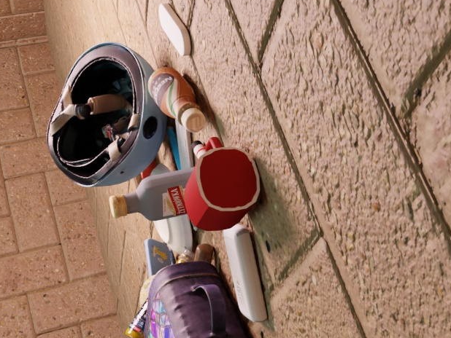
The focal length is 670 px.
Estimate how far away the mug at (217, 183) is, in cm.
86.7
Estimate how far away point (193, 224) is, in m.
1.181
